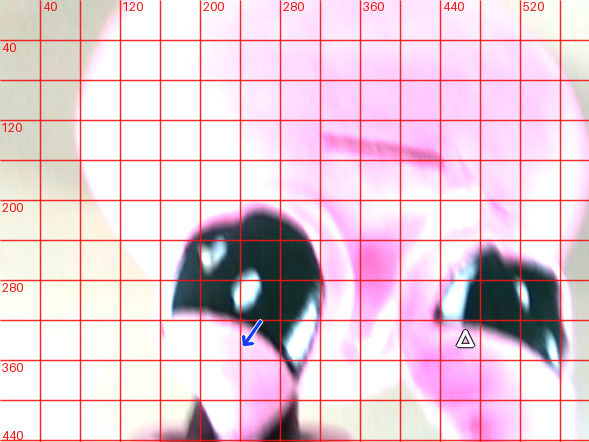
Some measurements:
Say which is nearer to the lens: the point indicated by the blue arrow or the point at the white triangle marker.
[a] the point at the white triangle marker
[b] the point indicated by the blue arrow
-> [b] the point indicated by the blue arrow
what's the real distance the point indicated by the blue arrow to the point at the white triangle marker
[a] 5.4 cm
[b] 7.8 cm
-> [a] 5.4 cm
